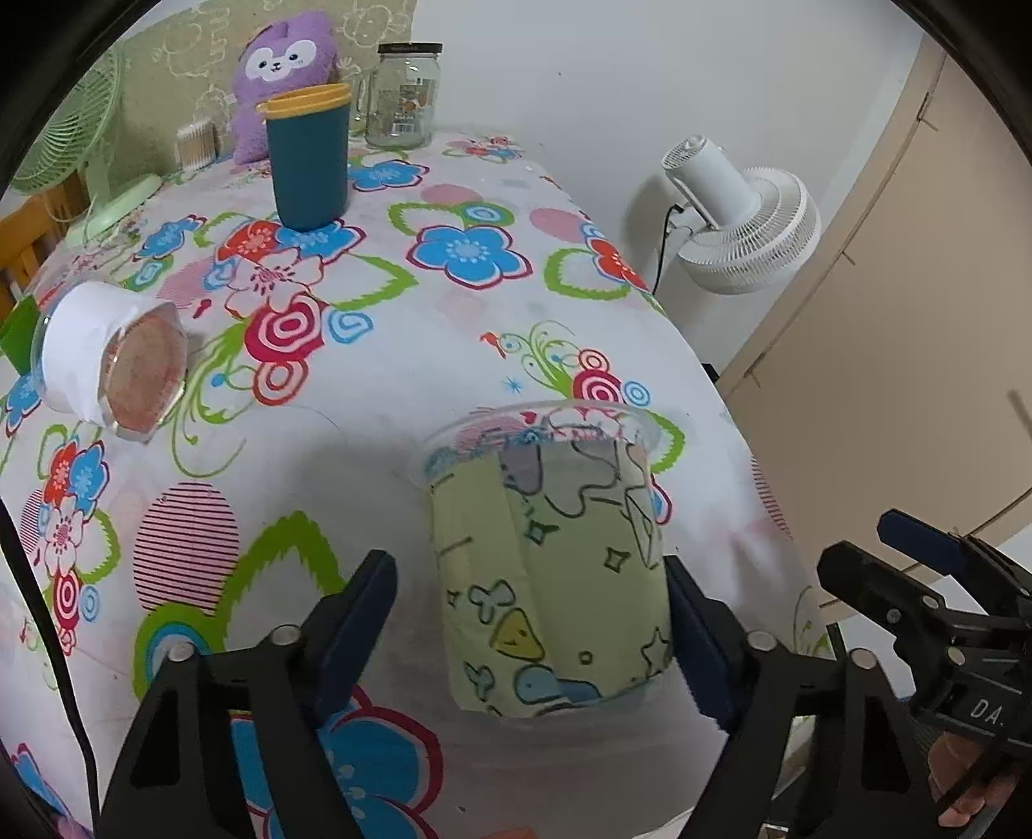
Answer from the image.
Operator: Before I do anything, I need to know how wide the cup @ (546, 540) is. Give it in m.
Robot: Just about 0.054 metres.
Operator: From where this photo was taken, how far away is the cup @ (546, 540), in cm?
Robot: The camera is 8.1 centimetres from the cup @ (546, 540).
